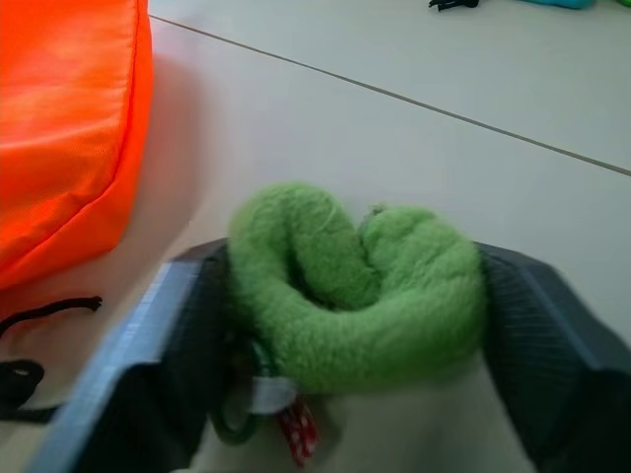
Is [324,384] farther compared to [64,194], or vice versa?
[64,194]

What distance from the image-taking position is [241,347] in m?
0.08

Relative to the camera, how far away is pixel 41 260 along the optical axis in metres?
0.10

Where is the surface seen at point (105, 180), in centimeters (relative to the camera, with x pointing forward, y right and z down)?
(11.0, -5.9, -1.6)

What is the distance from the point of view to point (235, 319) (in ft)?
0.28

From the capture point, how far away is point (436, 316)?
76 mm

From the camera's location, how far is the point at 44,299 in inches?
4.30

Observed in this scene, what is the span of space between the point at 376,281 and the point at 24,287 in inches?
3.93

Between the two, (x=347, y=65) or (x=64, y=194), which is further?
(x=347, y=65)

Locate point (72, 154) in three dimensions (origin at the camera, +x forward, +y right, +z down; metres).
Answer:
(0.110, -0.068, -0.023)

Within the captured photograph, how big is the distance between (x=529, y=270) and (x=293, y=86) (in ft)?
0.43

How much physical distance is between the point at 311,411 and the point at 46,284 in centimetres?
8.5

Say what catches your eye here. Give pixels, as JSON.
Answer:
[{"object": "fuzzy green ring", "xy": [345, 286]}]

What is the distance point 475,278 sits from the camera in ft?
0.27

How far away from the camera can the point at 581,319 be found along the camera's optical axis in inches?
2.48

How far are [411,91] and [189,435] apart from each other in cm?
15.3

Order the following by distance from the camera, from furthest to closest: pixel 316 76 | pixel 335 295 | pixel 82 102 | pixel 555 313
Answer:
1. pixel 316 76
2. pixel 82 102
3. pixel 335 295
4. pixel 555 313

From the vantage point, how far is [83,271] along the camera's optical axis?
11.5 centimetres
